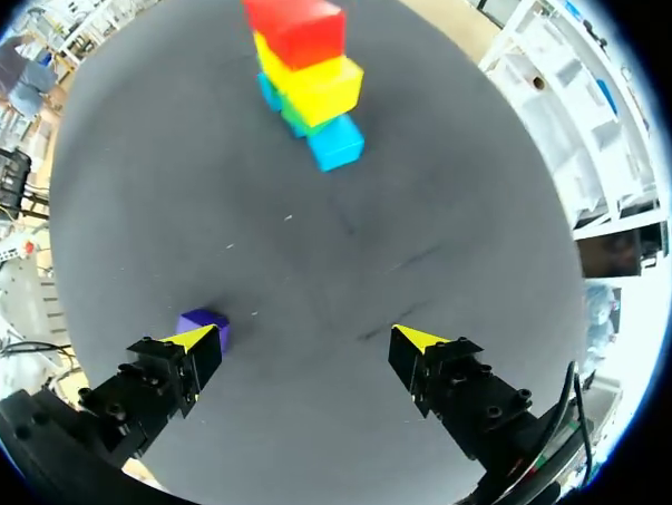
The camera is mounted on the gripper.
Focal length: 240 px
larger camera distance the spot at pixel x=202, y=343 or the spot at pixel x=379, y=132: the spot at pixel x=379, y=132
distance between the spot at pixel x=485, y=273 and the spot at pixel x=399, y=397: 126 mm
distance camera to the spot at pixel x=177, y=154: 168 mm
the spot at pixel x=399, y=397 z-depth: 163 mm
